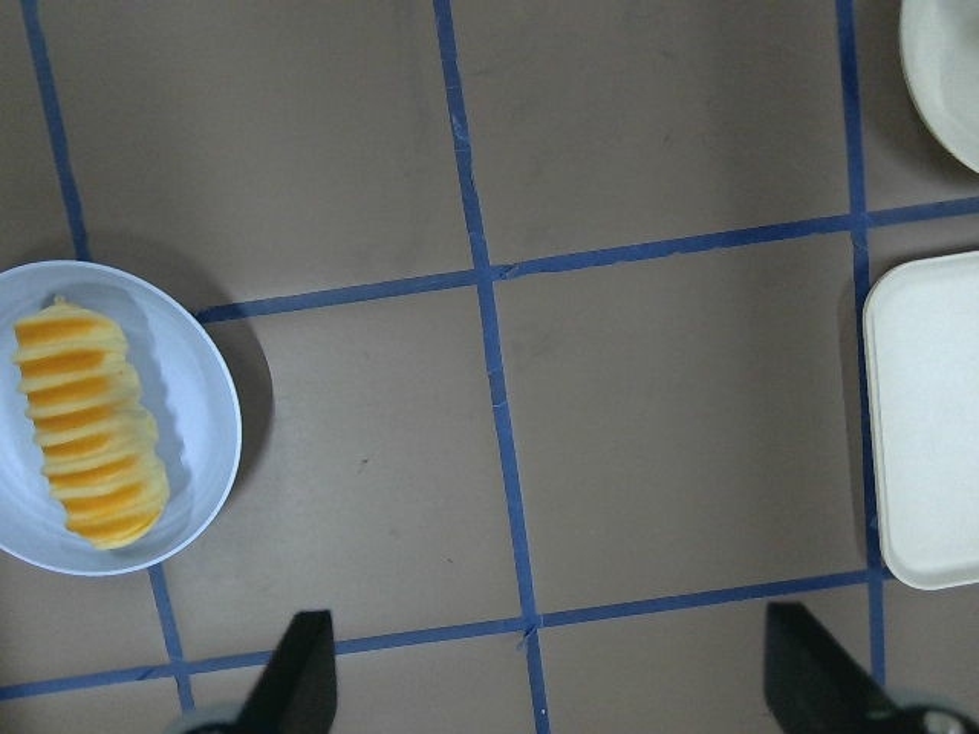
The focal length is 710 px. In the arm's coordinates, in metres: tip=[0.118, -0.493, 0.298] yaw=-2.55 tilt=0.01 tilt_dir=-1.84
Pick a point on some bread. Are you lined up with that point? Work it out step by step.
Bread: at (89, 427)
Spot straight below the gripper: (509, 405)
Offset right in the picture ≈ -0.250 m
Offset up in the picture ≈ -0.001 m
Picture right, in the arm's axes = (cos(yaw), sin(yaw)) = (cos(-2.55), sin(-2.55)) = (-0.830, -0.558)
Picture up, in the arm's axes = (-sin(yaw), cos(yaw)) = (0.558, -0.830)
Move = offset right * picture right + offset up * picture up = -0.250 * (-0.830, -0.558) + (-0.001) * (0.558, -0.830) = (0.207, 0.140) m
Target = tip + move = (0.118, -0.493) + (0.207, 0.140) = (0.325, -0.353) m
Length of the move = sqrt(0.207^2 + 0.140^2) = 0.250 m
Lined up (within 0.02 m)? 0.250 >= 0.02, so no
